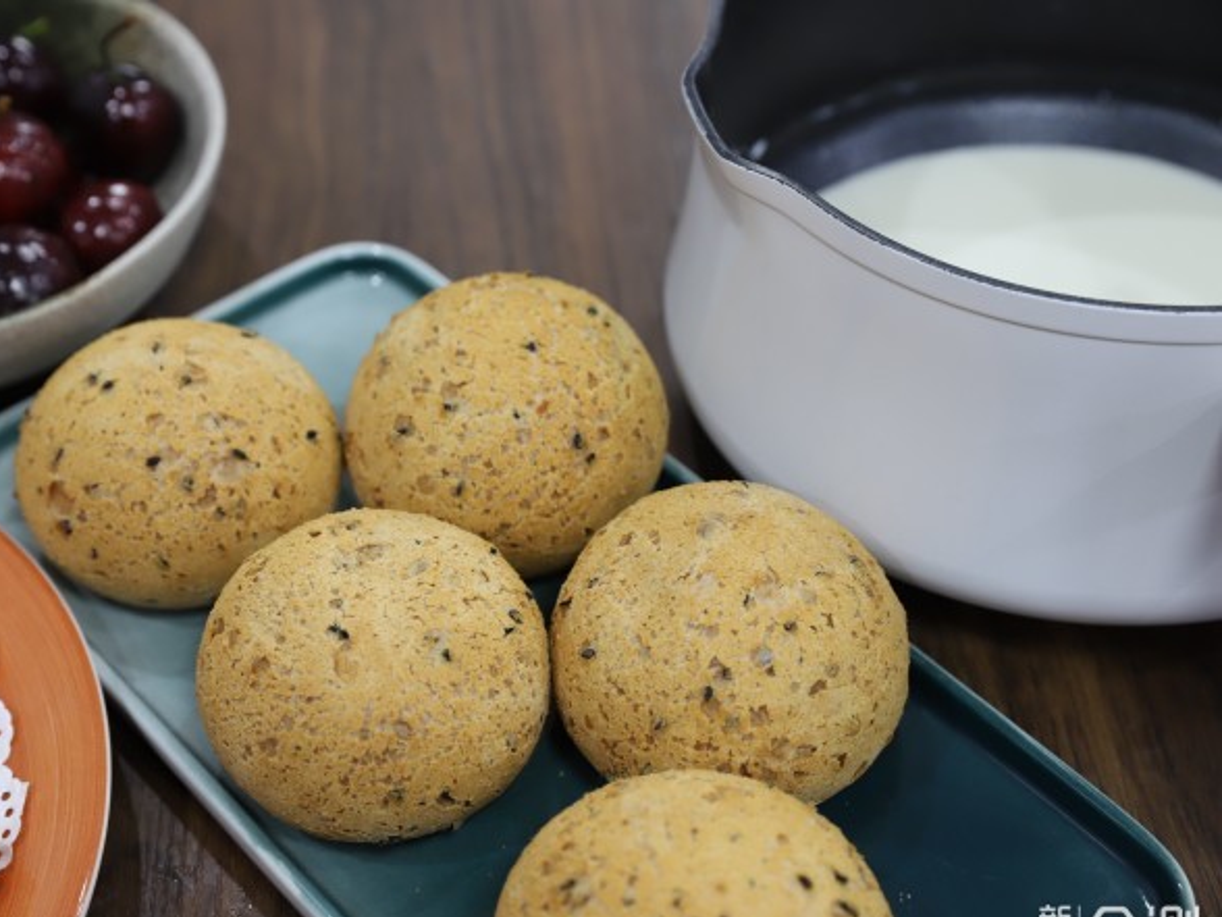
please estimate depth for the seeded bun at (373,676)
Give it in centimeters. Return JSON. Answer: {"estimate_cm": 36.0}
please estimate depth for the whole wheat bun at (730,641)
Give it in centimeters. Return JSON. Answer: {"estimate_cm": 36.3}
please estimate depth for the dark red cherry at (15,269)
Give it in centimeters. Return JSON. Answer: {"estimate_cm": 44.3}
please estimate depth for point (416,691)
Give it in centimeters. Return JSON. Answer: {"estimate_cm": 36.1}
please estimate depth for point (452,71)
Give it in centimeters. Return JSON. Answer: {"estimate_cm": 57.7}
